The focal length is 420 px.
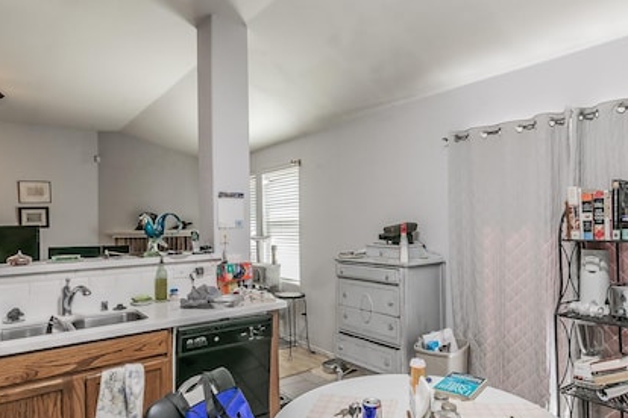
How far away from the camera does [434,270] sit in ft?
11.1

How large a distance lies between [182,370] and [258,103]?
9.42 ft

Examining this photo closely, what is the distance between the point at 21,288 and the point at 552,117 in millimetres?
3347

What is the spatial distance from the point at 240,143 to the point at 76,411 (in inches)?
74.8

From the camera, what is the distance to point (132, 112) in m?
5.24

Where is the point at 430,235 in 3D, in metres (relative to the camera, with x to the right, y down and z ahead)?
(0.99, 0.23, 3.53)

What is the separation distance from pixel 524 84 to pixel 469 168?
0.69m

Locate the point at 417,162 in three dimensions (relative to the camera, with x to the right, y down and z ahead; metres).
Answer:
(0.91, -0.40, 3.64)

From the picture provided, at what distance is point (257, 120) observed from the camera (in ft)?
15.9

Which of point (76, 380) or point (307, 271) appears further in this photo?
point (307, 271)

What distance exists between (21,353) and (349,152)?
321 centimetres

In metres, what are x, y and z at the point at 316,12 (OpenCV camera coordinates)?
(0.02, -1.29, 2.78)

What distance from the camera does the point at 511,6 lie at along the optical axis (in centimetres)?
236

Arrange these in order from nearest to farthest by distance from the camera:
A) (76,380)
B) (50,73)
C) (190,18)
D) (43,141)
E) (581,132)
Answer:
(76,380) < (581,132) < (190,18) < (50,73) < (43,141)

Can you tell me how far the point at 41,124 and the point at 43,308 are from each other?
13.2 feet

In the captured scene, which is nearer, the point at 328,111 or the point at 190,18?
the point at 190,18

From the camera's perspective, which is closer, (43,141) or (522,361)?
(522,361)

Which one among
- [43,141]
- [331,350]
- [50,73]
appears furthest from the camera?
[43,141]

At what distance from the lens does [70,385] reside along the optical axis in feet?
6.79

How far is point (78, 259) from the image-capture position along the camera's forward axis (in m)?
2.73

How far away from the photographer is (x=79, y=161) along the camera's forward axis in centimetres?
586

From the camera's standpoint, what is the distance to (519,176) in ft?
9.33

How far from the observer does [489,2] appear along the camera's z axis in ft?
7.75
